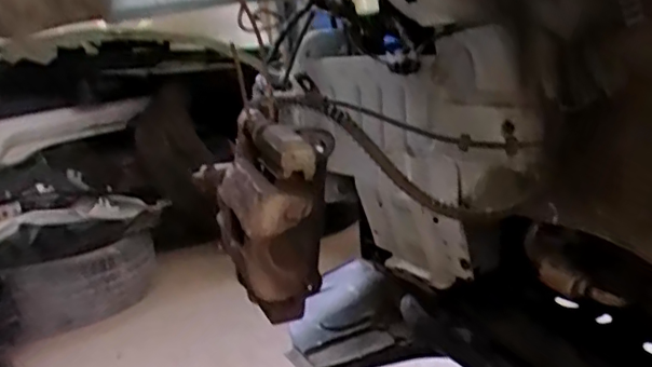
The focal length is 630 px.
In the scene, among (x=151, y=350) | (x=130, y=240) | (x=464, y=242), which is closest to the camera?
(x=464, y=242)

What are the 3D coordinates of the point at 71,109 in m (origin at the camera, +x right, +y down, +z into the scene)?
(-0.845, -0.246, 2.088)

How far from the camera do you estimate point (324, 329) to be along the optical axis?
0.877 metres

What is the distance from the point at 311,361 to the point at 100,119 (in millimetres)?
1739

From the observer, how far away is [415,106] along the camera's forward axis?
73.6cm

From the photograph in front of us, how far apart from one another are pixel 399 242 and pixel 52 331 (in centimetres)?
122.9

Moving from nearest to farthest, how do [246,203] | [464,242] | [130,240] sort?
1. [246,203]
2. [464,242]
3. [130,240]

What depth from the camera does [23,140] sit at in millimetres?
2127

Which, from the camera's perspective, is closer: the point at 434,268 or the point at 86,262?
the point at 434,268

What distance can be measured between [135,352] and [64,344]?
0.187m

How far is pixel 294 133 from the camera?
514 mm

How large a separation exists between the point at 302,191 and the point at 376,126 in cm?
34.7

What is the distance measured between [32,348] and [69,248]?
1.362ft

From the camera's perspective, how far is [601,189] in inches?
21.14

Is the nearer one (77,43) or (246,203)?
(246,203)

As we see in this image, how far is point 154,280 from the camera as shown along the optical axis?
1986 mm

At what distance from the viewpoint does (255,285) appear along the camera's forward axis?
0.529m

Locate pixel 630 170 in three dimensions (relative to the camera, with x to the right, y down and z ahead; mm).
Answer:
(246, -11, 508)

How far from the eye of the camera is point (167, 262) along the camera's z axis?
207.3 centimetres

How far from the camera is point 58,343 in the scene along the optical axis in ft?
5.262

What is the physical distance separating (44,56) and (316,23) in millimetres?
1275

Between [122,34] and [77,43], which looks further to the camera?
[122,34]

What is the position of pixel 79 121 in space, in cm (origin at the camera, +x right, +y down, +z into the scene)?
(-86.6, -21.8, 220.6)
